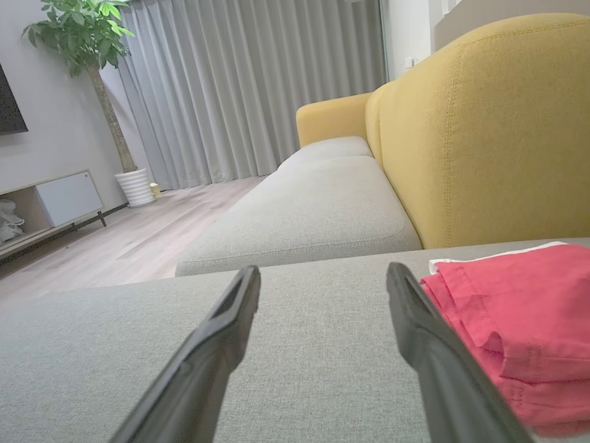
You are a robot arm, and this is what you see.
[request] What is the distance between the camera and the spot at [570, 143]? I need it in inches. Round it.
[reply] 18 in
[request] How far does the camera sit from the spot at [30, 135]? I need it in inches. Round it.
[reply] 105 in
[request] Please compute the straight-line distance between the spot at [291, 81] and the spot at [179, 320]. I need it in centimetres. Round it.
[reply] 369 cm
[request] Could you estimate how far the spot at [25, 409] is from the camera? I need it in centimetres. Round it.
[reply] 29 cm
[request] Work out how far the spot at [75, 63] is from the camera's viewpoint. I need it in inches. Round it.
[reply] 121 in
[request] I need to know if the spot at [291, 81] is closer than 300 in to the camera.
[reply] yes
